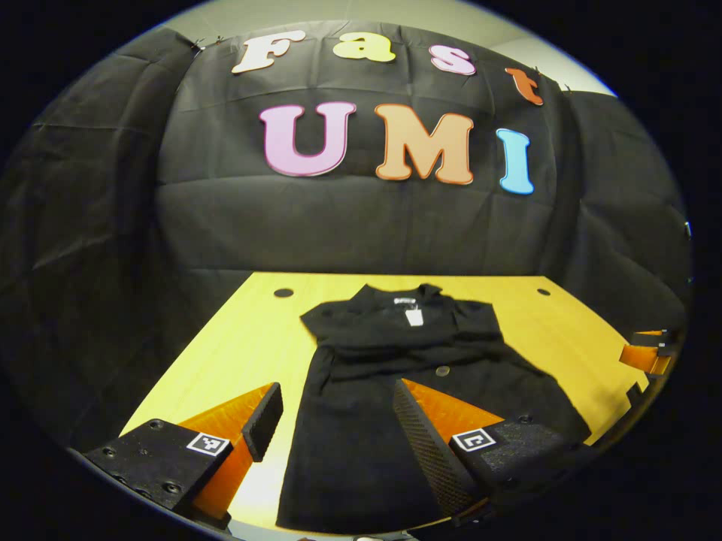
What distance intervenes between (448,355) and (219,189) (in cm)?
80.4

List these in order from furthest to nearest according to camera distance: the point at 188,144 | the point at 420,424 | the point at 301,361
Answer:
1. the point at 188,144
2. the point at 301,361
3. the point at 420,424

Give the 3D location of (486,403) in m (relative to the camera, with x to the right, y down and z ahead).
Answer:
(0.182, 0.207, 0.249)

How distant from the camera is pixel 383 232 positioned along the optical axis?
73.9 cm

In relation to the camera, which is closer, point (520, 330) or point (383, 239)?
point (520, 330)

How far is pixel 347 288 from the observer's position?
62.8 cm

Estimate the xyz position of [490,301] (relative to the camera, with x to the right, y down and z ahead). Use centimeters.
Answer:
(36.2, 9.5, 58.7)

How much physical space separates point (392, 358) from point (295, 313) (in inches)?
9.58

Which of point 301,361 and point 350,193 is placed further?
point 350,193

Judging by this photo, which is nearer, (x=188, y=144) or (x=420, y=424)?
(x=420, y=424)

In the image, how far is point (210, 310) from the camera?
80.5 cm

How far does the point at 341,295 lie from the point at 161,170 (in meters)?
0.83

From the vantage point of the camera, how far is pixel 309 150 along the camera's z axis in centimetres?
63.6

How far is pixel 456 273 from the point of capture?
0.82 m

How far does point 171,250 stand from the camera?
689 mm

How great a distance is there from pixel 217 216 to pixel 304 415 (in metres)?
0.72

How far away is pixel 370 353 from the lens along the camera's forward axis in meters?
0.33

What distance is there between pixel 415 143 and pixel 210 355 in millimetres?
801

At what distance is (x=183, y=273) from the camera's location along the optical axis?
28.85 inches

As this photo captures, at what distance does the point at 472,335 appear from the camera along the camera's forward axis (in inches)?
14.21

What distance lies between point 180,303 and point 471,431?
1045mm

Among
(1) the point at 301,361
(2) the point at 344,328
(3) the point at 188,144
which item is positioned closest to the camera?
(1) the point at 301,361

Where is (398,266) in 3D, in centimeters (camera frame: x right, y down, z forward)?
(12.8, -1.6, 79.3)
